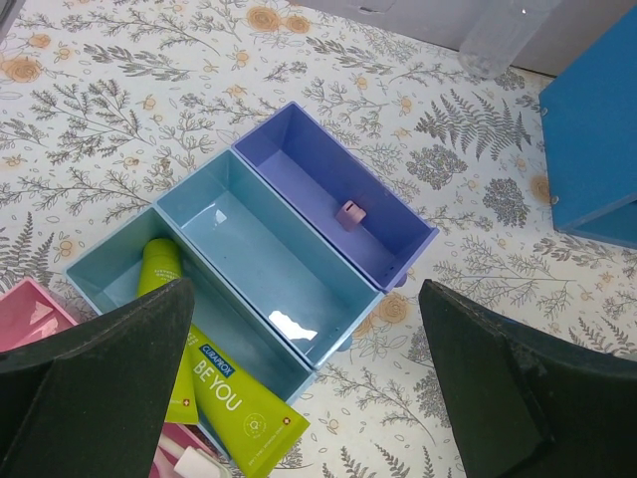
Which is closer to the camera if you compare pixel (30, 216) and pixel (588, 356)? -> Pixel (588, 356)
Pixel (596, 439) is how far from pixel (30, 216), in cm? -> 39.3 centimeters
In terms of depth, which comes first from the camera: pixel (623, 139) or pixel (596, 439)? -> Pixel (596, 439)
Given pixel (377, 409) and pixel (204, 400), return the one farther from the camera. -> Pixel (377, 409)
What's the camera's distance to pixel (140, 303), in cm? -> 11.3 centimeters
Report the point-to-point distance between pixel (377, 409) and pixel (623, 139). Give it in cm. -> 34.8 centimeters
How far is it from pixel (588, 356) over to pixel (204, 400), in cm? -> 22.2 centimeters
